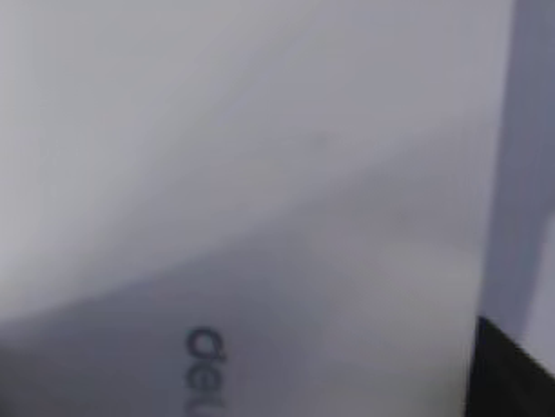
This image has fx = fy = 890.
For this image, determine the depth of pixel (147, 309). Around 10.0 centimetres
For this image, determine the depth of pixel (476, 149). Around 9.5 centimetres
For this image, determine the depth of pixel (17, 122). Around 9.1 centimetres
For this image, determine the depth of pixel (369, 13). Around 8.9 centimetres
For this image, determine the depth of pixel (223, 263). Around 9.8 centimetres
